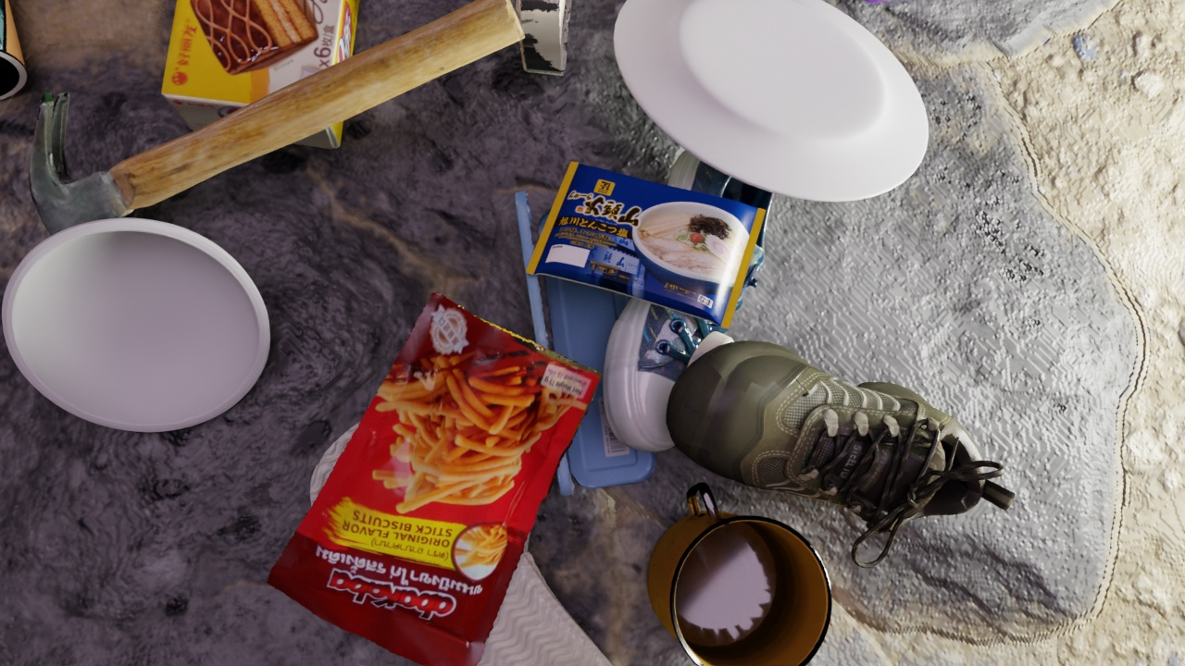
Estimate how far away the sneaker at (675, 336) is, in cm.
58.5
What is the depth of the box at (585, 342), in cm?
58.6
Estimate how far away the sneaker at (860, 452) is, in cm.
52.0
